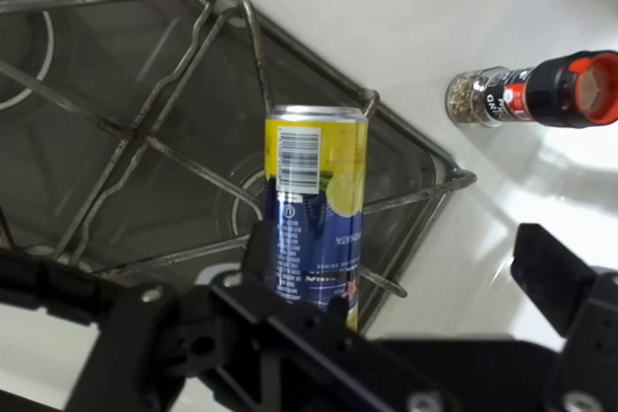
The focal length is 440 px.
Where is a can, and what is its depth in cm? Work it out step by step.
Position in the image: (314, 134)
Endpoints: (264, 213), (361, 218)
Apparent span = √((361 - 264)² + (218 - 213)²) = 97 px
Actual span ≈ 5.3 cm
Depth = focal length × actual span / apparent span = 440 × 5.3 / 97 = 24.0 cm
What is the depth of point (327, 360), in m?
0.081
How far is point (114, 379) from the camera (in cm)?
8.2
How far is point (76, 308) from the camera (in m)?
0.117
